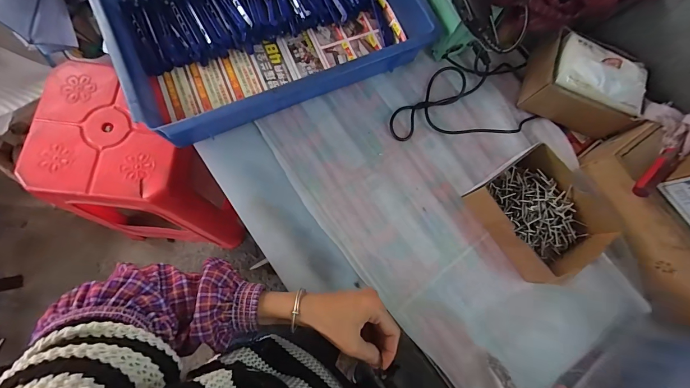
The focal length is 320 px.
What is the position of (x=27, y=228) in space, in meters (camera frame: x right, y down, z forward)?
(-0.970, 0.105, 0.969)

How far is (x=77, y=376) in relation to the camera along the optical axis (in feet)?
0.618

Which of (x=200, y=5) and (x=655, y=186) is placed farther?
(x=200, y=5)

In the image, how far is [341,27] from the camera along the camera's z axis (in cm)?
52.1

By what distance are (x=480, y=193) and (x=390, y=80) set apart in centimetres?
22.9

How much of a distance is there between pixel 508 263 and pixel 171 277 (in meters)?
0.432

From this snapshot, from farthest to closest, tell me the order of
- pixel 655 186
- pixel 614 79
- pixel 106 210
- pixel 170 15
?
pixel 106 210 → pixel 170 15 → pixel 614 79 → pixel 655 186

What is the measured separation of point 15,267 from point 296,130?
3.562ft

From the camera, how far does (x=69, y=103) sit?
609mm

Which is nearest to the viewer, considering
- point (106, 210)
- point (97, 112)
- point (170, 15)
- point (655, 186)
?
point (655, 186)

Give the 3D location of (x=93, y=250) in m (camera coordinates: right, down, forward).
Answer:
(-0.769, 0.172, 0.969)

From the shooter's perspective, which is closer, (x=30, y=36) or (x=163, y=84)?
(x=163, y=84)

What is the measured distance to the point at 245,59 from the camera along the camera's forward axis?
1.614 ft

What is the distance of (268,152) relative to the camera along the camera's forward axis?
0.462 m

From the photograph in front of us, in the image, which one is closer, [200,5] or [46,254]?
[200,5]

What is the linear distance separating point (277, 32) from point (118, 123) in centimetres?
37.6

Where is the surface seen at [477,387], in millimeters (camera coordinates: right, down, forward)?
(175, 257, 420)

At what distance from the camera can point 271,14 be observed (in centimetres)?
49.1

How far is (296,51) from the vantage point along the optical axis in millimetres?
505

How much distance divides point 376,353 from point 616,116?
465mm

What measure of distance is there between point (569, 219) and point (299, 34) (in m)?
0.489

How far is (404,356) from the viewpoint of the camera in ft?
1.356

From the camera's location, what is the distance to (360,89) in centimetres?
50.3
